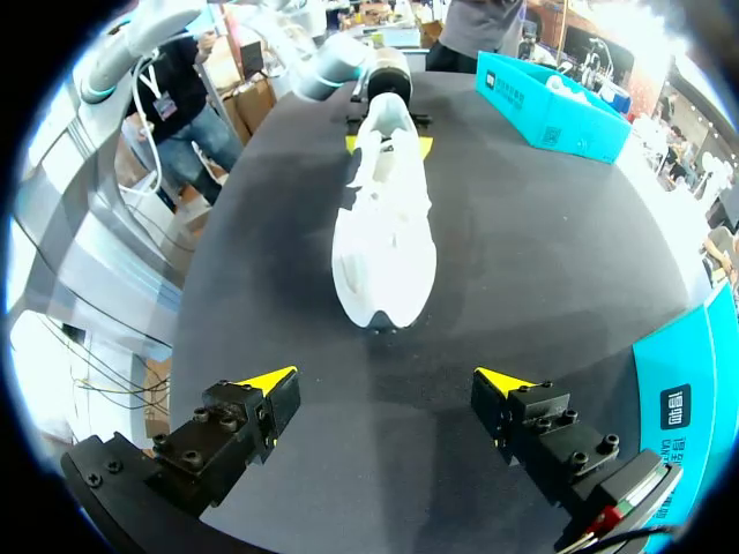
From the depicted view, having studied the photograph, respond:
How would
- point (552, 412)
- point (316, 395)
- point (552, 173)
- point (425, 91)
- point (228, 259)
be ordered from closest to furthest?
point (552, 412) → point (316, 395) → point (228, 259) → point (552, 173) → point (425, 91)

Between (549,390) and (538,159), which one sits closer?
(549,390)

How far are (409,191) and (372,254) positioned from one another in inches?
3.00

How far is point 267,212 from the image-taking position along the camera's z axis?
0.335 m

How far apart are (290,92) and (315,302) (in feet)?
2.875

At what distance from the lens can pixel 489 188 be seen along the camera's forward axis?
12.68 inches

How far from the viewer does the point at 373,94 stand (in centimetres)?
29.9

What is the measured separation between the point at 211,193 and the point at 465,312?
1363 millimetres

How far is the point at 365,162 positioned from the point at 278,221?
0.550 feet

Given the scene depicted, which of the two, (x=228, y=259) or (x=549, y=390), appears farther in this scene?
(x=228, y=259)

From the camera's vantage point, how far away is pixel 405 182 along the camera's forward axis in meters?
0.219

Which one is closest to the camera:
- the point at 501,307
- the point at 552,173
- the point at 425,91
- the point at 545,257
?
the point at 501,307

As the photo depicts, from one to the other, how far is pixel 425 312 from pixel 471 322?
50 millimetres

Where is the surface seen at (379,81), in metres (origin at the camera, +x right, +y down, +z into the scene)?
(-0.011, -0.313, 0.278)

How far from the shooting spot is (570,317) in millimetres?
226

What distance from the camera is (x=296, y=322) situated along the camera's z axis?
252 millimetres

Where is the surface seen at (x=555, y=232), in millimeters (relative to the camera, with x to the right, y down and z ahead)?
(242, -74, 280)

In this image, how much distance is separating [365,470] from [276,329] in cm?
17.7

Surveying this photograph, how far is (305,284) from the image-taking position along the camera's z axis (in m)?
0.273

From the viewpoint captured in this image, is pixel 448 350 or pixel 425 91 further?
pixel 425 91

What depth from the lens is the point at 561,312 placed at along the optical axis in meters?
0.231

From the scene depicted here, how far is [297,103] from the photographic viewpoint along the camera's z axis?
565 mm

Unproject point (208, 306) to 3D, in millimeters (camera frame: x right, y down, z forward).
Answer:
(-246, 31, 270)
